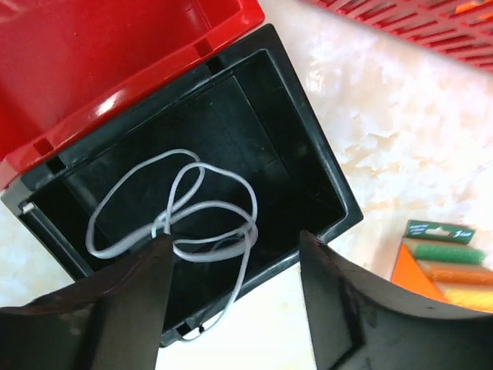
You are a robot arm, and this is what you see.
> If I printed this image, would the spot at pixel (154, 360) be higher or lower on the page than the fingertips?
lower
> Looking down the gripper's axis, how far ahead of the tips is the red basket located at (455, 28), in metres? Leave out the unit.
0.127
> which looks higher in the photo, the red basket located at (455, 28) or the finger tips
the red basket located at (455, 28)
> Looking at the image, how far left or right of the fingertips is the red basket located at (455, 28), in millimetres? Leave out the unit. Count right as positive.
+135
